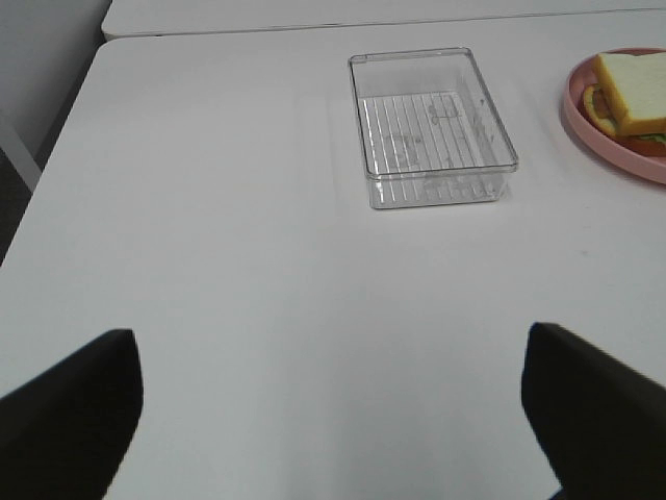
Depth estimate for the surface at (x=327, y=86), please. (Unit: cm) Approximately 61.1cm.
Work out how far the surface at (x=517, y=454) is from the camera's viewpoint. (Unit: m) Looks like 0.335m.
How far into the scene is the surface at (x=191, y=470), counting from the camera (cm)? It's about 33.6cm away.
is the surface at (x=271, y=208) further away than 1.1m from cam No
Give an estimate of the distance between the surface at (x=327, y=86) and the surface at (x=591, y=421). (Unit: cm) About 55.7cm, straight-line.
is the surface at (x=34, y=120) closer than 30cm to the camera No
